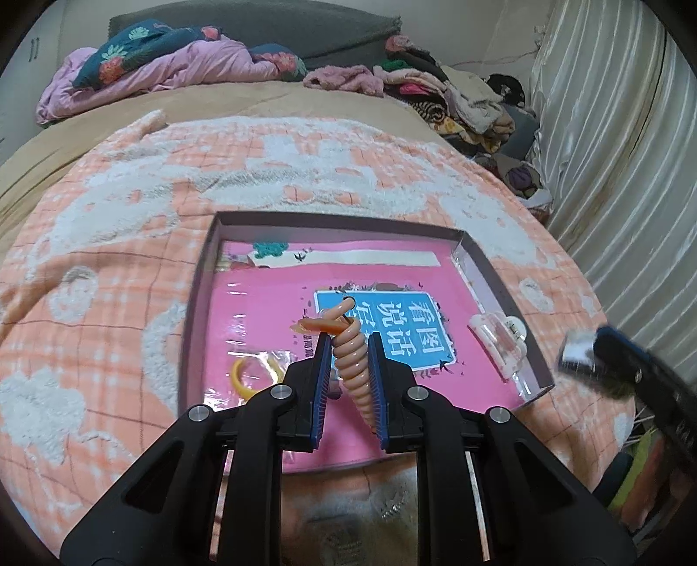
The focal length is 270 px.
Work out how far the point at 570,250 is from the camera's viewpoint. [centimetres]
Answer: I'd say 117.7cm.
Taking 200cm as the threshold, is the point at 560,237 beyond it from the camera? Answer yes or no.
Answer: no
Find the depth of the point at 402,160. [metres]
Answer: 0.561m, roughly.
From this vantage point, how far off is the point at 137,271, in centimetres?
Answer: Depth: 20.1cm.
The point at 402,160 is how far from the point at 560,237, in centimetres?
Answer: 133.7cm or so.
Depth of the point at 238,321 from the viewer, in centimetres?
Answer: Roughly 20.5cm from the viewpoint.
